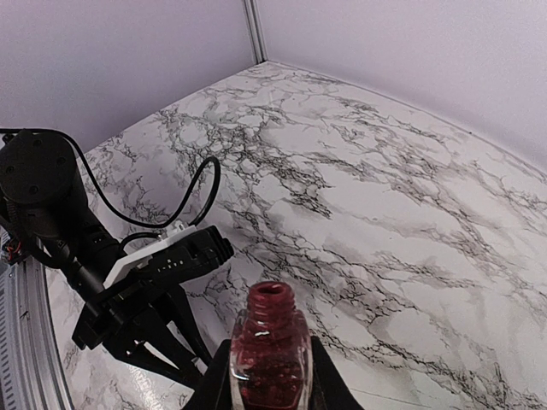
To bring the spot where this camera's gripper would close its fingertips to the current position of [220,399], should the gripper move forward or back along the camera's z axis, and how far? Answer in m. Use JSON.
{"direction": "back", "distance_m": 0.033}

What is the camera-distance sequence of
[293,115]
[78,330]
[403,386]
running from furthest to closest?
[293,115] → [403,386] → [78,330]

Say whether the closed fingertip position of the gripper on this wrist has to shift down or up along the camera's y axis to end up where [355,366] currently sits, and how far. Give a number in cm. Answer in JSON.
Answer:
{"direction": "down", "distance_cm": 9.7}

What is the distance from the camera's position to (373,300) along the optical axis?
0.273 meters

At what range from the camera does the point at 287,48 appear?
751 millimetres

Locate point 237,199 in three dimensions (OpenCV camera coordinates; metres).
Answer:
(-0.041, -0.004, 0.411)

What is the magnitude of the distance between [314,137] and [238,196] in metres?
0.172

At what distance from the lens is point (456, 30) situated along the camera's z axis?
1.228ft

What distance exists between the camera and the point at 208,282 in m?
0.323

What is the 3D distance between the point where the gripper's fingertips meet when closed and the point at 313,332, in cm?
19.0

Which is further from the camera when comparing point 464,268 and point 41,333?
point 41,333

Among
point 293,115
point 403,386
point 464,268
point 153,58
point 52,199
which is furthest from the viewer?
point 153,58

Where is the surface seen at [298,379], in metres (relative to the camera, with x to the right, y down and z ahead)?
(0.008, 0.046, 0.067)

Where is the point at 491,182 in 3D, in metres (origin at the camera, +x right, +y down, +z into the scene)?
(0.332, -0.030, 0.348)

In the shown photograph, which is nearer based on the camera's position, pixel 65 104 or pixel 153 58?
pixel 65 104

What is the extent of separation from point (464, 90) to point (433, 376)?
0.474 meters

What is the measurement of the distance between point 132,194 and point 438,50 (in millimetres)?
605

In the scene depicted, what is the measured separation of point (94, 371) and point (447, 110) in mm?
696

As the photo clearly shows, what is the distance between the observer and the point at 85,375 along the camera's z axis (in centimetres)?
25.1

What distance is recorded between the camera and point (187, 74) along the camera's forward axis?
0.756m

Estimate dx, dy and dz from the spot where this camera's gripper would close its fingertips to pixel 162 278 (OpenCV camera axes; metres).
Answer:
(-0.067, -0.004, 0.083)

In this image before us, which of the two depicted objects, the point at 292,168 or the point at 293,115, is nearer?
the point at 292,168

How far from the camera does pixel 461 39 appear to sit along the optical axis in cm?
37.8

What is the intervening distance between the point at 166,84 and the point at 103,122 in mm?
198

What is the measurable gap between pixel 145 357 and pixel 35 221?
131 millimetres

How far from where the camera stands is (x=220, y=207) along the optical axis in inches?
15.99

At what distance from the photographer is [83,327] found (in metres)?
0.174
